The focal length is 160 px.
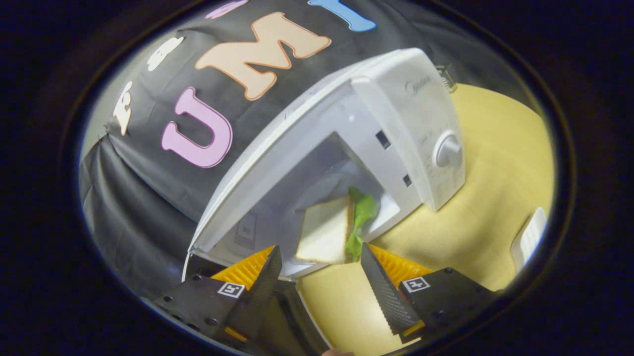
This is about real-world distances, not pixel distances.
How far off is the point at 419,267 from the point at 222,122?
0.566 m

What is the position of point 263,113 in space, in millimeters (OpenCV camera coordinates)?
(-165, -233, 412)

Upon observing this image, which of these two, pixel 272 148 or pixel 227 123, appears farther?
pixel 227 123

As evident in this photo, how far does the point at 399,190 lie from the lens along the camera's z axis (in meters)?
0.193

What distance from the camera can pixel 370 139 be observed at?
0.456ft

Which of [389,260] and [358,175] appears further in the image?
[358,175]

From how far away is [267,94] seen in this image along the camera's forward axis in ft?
1.234

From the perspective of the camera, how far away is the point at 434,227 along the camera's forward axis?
0.655 feet

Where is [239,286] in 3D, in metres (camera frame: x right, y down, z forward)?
(-0.046, 0.069, 0.063)

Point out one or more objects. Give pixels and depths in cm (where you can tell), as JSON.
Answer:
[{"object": "white microwave oven", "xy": [396, 113], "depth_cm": 10.0}, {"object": "wooden table", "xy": [495, 198]}]

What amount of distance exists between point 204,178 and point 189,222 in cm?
32.5

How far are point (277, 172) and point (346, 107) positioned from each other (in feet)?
0.285

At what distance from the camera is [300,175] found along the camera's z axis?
39.4cm

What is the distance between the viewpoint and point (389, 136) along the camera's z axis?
0.449 ft

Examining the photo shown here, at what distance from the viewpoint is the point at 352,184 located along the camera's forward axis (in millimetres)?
320

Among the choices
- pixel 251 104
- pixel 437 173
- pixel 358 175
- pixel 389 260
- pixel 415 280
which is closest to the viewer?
pixel 415 280

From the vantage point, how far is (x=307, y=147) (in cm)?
12.8

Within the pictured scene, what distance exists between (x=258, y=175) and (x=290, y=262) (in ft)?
0.810
